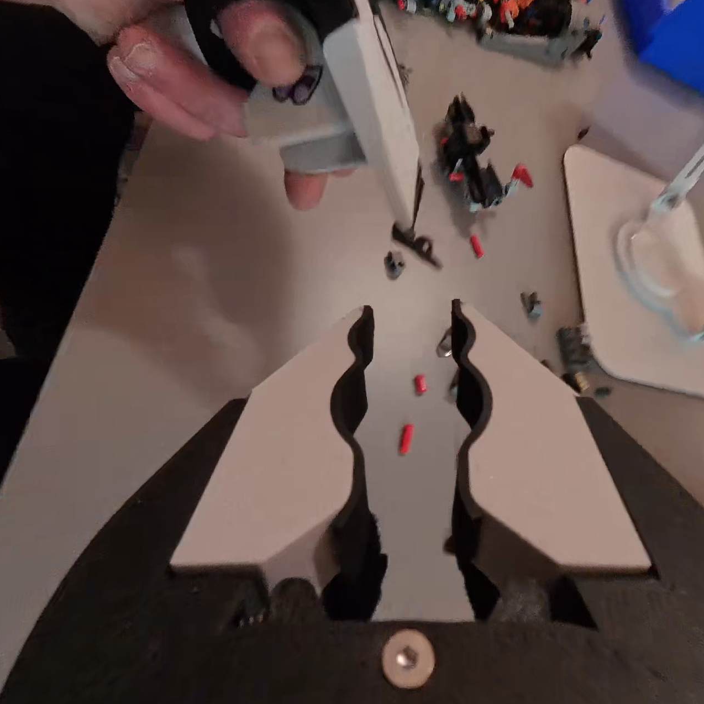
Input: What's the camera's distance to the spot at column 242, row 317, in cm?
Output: 24.2
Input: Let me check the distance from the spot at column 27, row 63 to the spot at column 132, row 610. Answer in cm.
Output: 39.8
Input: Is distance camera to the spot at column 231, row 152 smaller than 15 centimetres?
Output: No.
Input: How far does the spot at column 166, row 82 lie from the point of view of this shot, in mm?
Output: 190
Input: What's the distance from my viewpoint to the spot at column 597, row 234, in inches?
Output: 13.8
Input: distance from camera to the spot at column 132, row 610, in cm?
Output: 6.2
